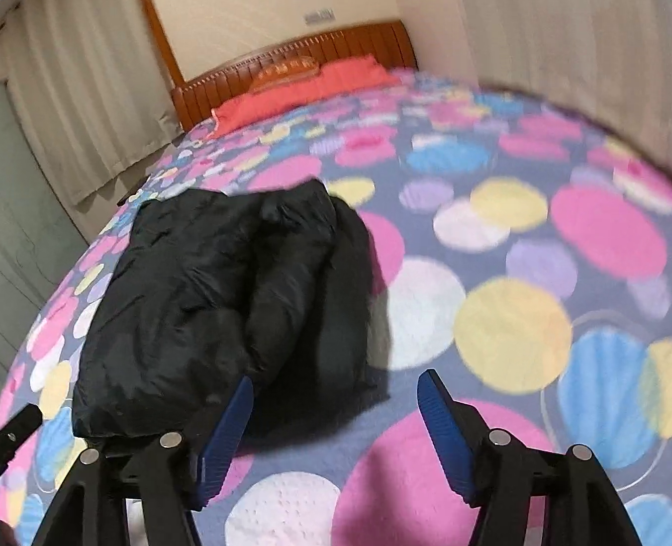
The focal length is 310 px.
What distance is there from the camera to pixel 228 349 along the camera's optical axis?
153 mm

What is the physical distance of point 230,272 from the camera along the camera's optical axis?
0.694 ft

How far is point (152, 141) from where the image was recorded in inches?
63.95

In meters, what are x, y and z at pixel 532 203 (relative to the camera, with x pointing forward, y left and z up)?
(0.306, -0.236, 0.090)

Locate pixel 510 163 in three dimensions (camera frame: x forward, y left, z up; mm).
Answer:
(384, -260, 170)

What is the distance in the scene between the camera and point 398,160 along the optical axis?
48.0 centimetres

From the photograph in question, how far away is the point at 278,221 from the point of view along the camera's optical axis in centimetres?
29.1

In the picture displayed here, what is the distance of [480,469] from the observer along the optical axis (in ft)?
0.198

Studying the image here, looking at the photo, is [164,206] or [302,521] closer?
[302,521]

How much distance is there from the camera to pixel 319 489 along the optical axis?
16.0cm

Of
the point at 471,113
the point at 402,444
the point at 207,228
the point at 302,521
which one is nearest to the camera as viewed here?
the point at 302,521

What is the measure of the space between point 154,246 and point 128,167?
2113mm

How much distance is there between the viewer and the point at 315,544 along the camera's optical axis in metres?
0.128

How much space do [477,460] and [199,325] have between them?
5.96 inches

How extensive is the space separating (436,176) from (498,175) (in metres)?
0.090

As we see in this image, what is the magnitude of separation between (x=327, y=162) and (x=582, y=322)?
0.493 meters

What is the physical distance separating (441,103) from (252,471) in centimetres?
91.9

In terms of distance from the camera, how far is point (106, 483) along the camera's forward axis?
0.048m

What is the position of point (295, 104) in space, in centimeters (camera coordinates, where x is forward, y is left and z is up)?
(120.8, 17.8, 75.9)

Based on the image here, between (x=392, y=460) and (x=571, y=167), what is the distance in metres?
0.467

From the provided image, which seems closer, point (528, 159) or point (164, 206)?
point (164, 206)

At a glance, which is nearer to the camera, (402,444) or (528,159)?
(402,444)

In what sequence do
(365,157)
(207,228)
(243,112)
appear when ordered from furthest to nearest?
(243,112)
(365,157)
(207,228)
